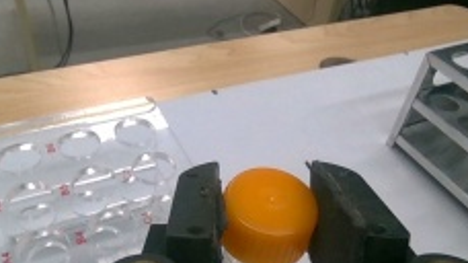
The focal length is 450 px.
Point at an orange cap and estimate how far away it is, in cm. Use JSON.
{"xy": [269, 200], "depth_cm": 8.6}
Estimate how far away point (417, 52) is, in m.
0.416
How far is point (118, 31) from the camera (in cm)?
176.0
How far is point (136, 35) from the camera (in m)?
1.755
